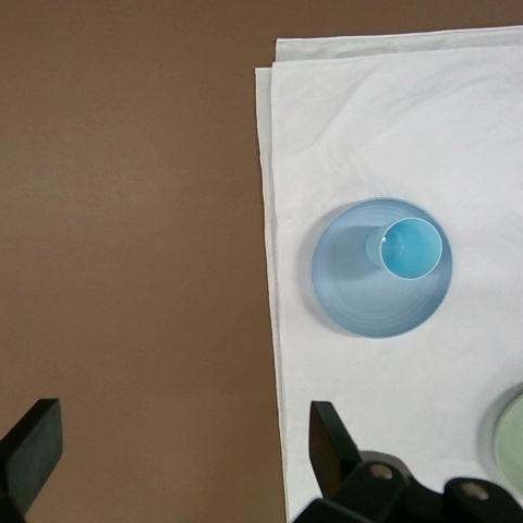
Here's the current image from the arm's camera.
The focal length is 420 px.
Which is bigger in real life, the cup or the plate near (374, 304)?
plate

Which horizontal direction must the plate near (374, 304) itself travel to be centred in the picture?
left

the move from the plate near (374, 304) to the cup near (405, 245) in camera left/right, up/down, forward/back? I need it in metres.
right by 0.031 / up by 0.083 / back by 0.032

